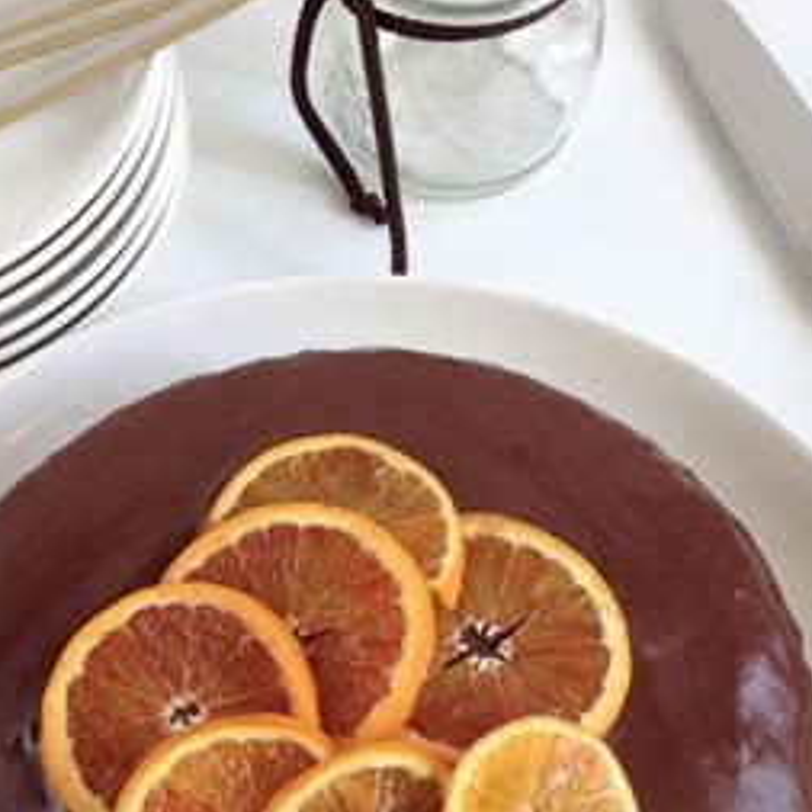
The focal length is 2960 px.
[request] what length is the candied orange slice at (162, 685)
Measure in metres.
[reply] 0.066 meters
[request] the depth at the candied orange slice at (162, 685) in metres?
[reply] 0.720 meters
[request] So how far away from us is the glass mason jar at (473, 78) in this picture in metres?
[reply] 0.878 meters
